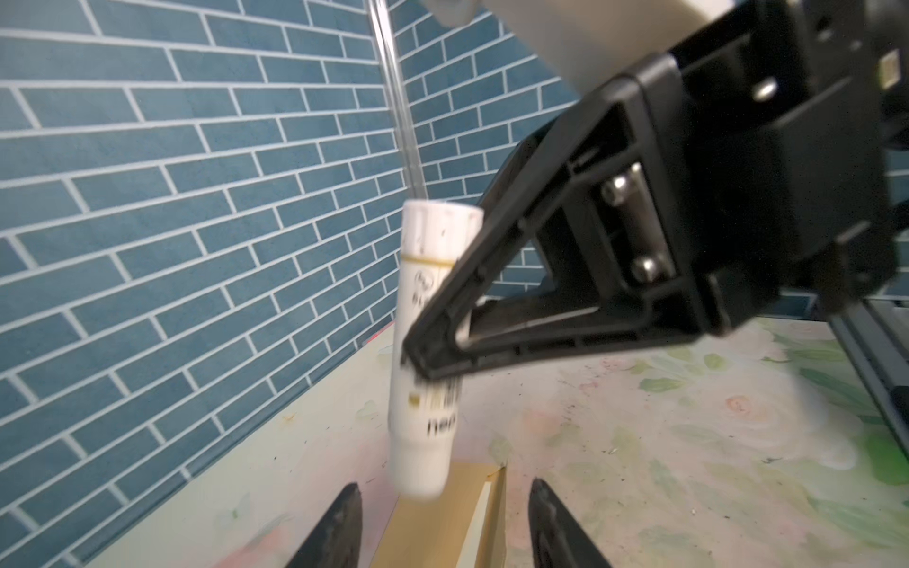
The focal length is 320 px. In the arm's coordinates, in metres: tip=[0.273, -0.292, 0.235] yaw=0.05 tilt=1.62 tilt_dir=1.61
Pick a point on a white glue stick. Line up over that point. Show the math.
White glue stick: pixel (440, 227)
Where the gripper would land: below the image
Gap right in the image ≈ 0.014 m
Gap up in the image ≈ 0.024 m
Image right, in the arm's axes = (cos(yaw), sin(yaw)) = (cos(0.05), sin(0.05)) = (0.999, 0.050)
Image up, in the arm's axes = (-sin(yaw), cos(yaw)) = (-0.050, 0.999)
Move = gap right * image right + gap up * image up = 0.014 * (0.999, 0.050) + 0.024 * (-0.050, 0.999) = (0.013, 0.025) m
New position = tip + move = (0.273, -0.292) + (0.013, 0.025) = (0.286, -0.267) m
Length of the move = sqrt(0.013^2 + 0.025^2) = 0.028 m
Lined up before the move (within 0.02 m)? 0.028 >= 0.02, so no
